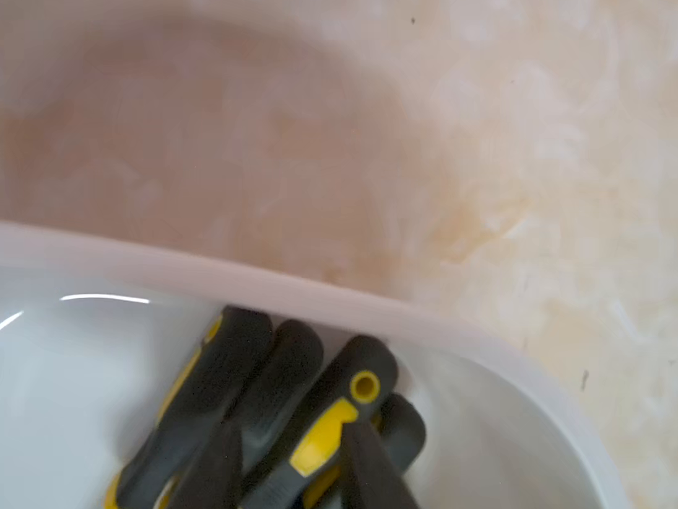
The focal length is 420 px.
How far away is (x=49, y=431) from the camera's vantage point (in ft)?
0.380

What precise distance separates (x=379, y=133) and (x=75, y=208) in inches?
3.85

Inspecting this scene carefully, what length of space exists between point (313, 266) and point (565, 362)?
0.312ft

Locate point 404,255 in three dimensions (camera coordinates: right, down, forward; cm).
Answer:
(2.1, -0.1, 14.3)

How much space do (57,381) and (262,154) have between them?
87 mm

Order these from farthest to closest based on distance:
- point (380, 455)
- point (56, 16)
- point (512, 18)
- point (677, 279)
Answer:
1. point (677, 279)
2. point (512, 18)
3. point (56, 16)
4. point (380, 455)

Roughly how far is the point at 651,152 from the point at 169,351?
0.599ft

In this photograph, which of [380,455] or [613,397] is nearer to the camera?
[380,455]

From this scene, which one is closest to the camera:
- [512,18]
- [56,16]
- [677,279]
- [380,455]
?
[380,455]

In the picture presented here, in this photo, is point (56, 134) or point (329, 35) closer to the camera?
point (56, 134)

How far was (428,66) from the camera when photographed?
5.61 inches

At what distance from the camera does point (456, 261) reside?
0.486 feet

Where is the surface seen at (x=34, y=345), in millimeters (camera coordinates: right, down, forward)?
(-88, 25, 113)

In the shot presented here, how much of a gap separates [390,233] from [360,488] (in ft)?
0.259

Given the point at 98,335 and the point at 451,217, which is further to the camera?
the point at 451,217

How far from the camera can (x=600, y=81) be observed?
0.160 m

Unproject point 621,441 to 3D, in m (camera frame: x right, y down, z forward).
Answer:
(0.098, 0.060, 0.168)

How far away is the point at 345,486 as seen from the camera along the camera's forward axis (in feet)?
0.294

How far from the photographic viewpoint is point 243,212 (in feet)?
0.420

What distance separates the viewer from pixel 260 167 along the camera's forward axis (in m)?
0.129

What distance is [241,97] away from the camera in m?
0.126

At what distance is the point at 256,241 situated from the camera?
0.425 ft
